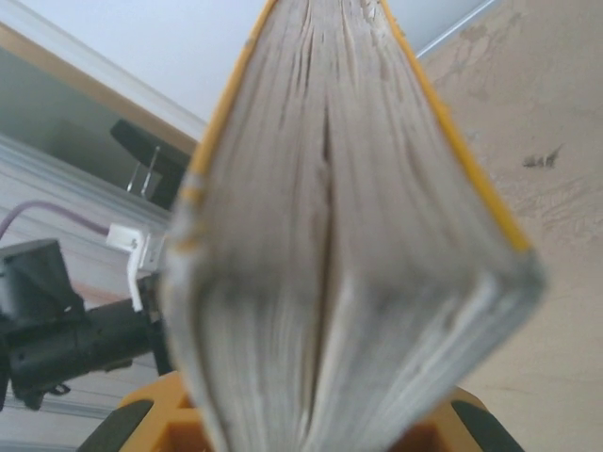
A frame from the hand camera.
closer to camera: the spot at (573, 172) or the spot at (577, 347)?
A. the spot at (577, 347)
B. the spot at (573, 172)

A

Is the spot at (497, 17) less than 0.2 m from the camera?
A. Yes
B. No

B

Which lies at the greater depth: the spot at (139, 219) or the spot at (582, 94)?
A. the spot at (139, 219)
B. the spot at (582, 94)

A

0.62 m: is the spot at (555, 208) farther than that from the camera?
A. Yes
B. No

B

